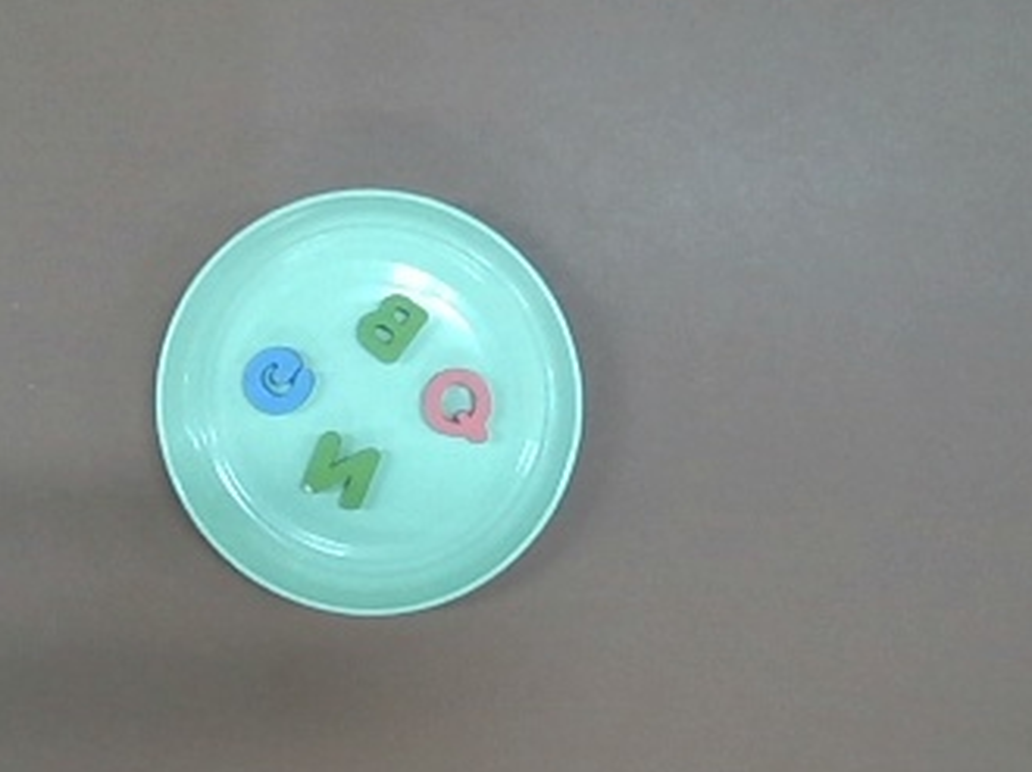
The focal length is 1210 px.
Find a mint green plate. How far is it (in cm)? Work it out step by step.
Position in the image: (370, 382)
Opposite edges: (157, 403), (580, 403)
Apparent span = 580 − 157 = 423 px
True span ≈ 19.7 cm
Depth = focal length × true span ÷ apparent span = 1210 × 19.7 ÷ 423 = 56.4 cm
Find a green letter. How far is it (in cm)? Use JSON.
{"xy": [329, 470], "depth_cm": 58.6}
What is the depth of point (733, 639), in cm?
60.5
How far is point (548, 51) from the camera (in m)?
0.560
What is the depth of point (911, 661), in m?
0.605
